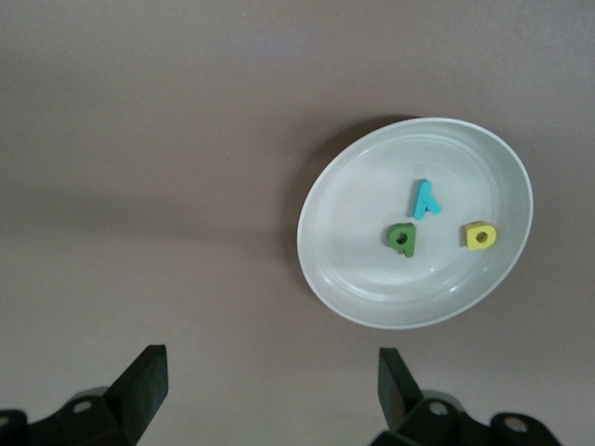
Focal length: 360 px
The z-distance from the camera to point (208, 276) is 33.9cm.
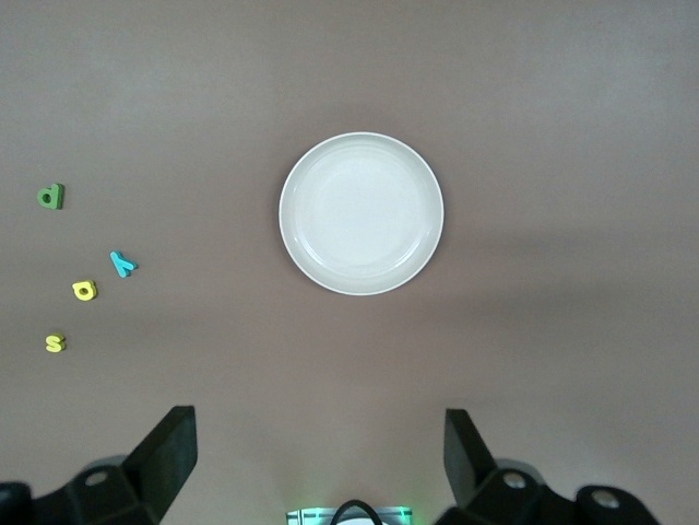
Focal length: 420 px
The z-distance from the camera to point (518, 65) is 48.8cm.
